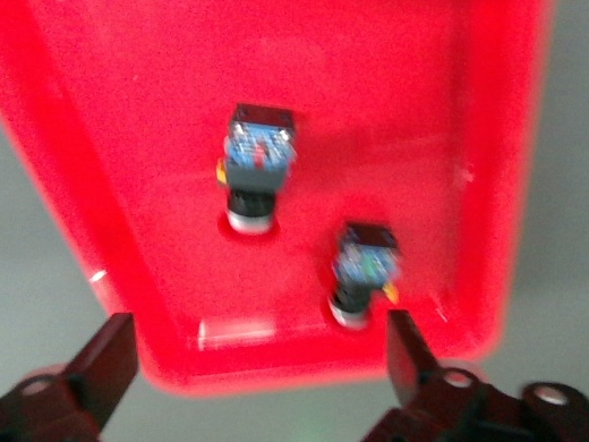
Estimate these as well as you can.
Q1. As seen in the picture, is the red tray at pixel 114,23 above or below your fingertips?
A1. above

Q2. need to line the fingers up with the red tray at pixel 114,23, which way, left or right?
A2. left

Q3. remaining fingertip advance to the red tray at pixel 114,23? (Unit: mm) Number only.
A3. 67

